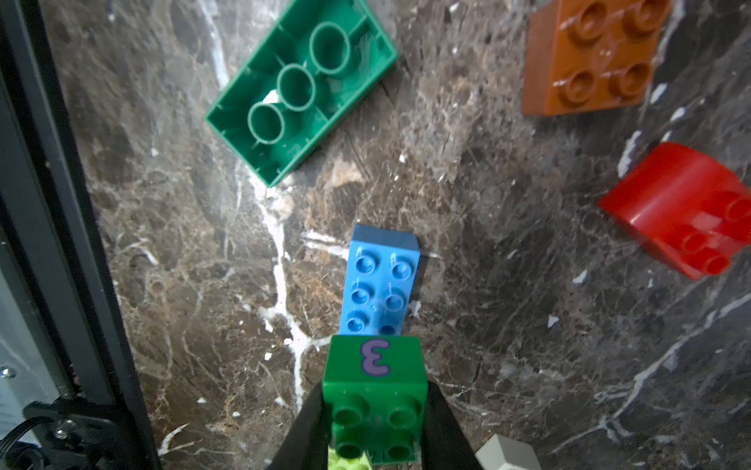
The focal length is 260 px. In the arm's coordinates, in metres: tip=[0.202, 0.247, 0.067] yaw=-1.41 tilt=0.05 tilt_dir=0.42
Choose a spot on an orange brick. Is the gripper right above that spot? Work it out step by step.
Orange brick: at (590, 40)
Where the gripper would land: (373, 392)
Gap right in the picture: about 0.069 m
Gap up in the picture: about 0.106 m
Picture right, in the arm's axes = (cos(yaw), sin(yaw)) = (cos(-1.41), sin(-1.41)) = (0.160, -0.987)
Picture up, in the arm's axes = (-sin(yaw), cos(yaw)) = (0.987, 0.160)
Move = gap right * picture right + gap up * picture up = 0.069 * (0.160, -0.987) + 0.106 * (0.987, 0.160) = (0.116, -0.051) m
Goal = tip + move = (0.202, 0.247) + (0.116, -0.051) = (0.318, 0.196) m
Length of the move = sqrt(0.116^2 + (-0.051)^2) = 0.127 m
Lined up (within 0.02 m)? 0.127 >= 0.02, so no
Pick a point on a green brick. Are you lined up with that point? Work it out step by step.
Green brick: at (374, 389)
Where the gripper would land: (373, 392)
Gap right in the picture: about 0.001 m
Gap up in the picture: about 0.017 m
Picture right, in the arm's axes = (cos(yaw), sin(yaw)) = (cos(-1.41), sin(-1.41)) = (0.160, -0.987)
Picture up, in the arm's axes = (-sin(yaw), cos(yaw)) = (0.987, 0.160)
Move = gap right * picture right + gap up * picture up = 0.001 * (0.160, -0.987) + 0.017 * (0.987, 0.160) = (0.017, 0.002) m
Goal = tip + move = (0.202, 0.247) + (0.017, 0.002) = (0.219, 0.249) m
Length of the move = sqrt(0.017^2 + 0.002^2) = 0.017 m
Lined up (within 0.02 m)? 0.017 < 0.02, so yes
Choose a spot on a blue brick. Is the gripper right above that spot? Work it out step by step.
Blue brick: at (384, 252)
Where the gripper would land: (373, 392)
Gap right in the picture: about 0.004 m
Gap up in the picture: about 0.034 m
Picture right, in the arm's axes = (cos(yaw), sin(yaw)) = (cos(-1.41), sin(-1.41)) = (0.160, -0.987)
Picture up, in the arm's axes = (-sin(yaw), cos(yaw)) = (0.987, 0.160)
Move = gap right * picture right + gap up * picture up = 0.004 * (0.160, -0.987) + 0.034 * (0.987, 0.160) = (0.034, 0.001) m
Goal = tip + move = (0.202, 0.247) + (0.034, 0.001) = (0.236, 0.248) m
Length of the move = sqrt(0.034^2 + 0.001^2) = 0.034 m
Lined up (within 0.02 m)? 0.034 >= 0.02, so no
